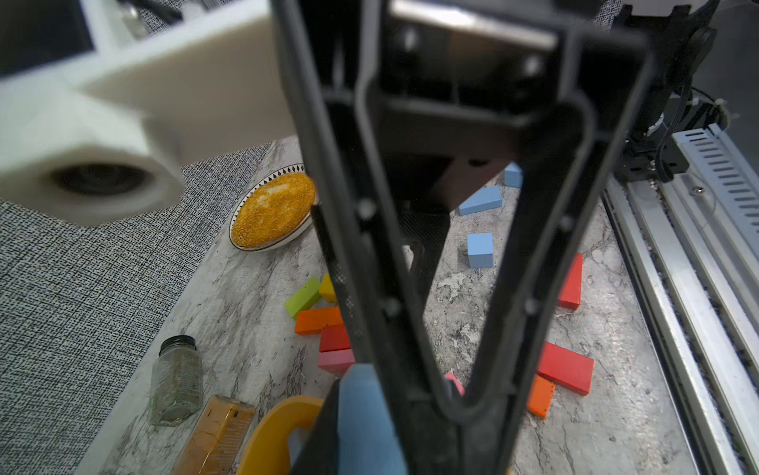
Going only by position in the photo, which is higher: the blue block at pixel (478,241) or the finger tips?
the blue block at pixel (478,241)

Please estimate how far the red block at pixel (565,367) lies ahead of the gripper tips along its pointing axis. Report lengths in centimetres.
10.6

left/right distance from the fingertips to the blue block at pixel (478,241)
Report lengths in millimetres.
111 to the right

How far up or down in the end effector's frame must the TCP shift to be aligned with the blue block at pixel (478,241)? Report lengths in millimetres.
58 down

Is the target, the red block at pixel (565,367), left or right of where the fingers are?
right

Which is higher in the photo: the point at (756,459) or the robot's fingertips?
the robot's fingertips

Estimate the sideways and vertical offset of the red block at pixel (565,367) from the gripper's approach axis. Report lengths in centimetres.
16.2 to the right / 11.6 down

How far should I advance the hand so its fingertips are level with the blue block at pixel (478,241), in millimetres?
227

